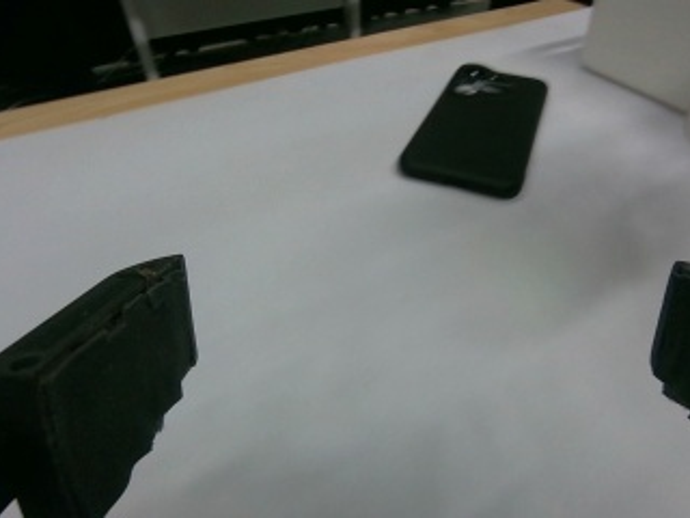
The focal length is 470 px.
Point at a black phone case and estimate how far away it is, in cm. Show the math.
Pixel: (468, 145)
Edge pixels: (428, 116), (531, 142)
Size in the image = √((531 - 428)² + (142 - 116)²) = 106 px
Real size ≈ 7.2 cm
Depth = focal length · real size / size in the image = 470 · 7.2 / 106 = 31.9 cm
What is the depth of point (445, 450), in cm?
17.1
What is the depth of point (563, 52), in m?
0.45
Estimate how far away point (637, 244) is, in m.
0.25
